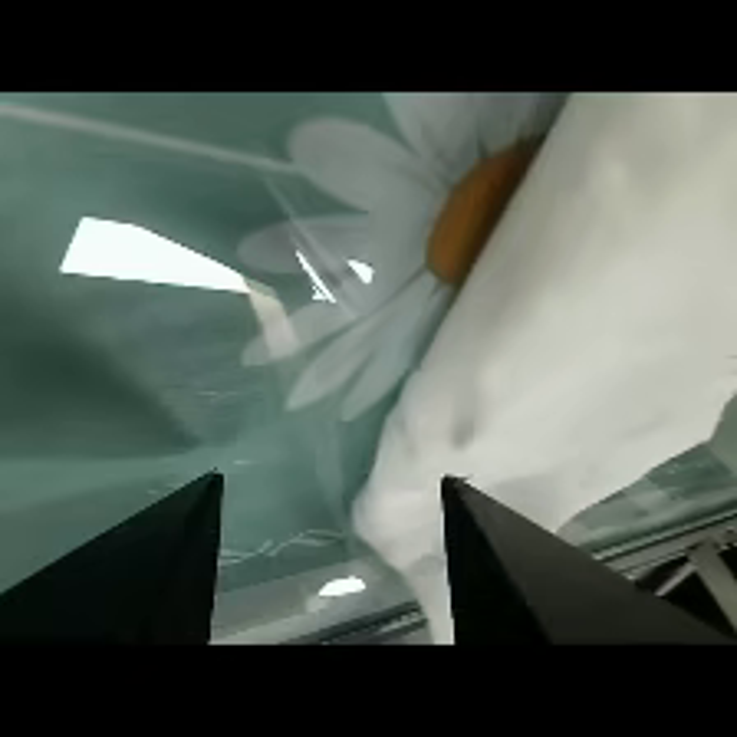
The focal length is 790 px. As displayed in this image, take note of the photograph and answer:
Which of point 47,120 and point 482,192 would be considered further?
point 482,192

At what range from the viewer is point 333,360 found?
18.2 cm

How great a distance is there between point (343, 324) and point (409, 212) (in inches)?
1.15

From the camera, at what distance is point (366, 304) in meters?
0.17

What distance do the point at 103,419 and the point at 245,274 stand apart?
0.133 ft

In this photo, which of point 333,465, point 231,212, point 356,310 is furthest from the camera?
point 333,465

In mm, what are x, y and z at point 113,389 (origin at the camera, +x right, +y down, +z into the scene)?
(-44, 2, 151)

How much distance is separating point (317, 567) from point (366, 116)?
16.5cm

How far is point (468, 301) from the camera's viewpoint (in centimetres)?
18.8

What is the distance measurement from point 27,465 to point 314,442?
73 mm

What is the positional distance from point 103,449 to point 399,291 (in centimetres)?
7.2

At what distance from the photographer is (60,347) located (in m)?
0.14

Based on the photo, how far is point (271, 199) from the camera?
13.8 centimetres

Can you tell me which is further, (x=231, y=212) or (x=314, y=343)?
(x=314, y=343)

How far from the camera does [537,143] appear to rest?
0.17 metres

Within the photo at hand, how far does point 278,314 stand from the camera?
162 millimetres

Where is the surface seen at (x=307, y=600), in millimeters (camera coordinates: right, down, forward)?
(-13, 77, 277)

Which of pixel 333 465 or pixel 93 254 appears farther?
pixel 333 465

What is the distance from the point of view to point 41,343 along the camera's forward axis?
0.440ft

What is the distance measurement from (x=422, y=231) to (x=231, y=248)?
1.75 inches

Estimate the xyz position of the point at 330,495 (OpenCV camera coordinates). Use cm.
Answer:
(-0.4, 3.3, 22.8)

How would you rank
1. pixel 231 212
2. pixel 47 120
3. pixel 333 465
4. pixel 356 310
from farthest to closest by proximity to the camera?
pixel 333 465, pixel 356 310, pixel 231 212, pixel 47 120

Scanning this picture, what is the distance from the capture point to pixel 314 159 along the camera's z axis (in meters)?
0.14
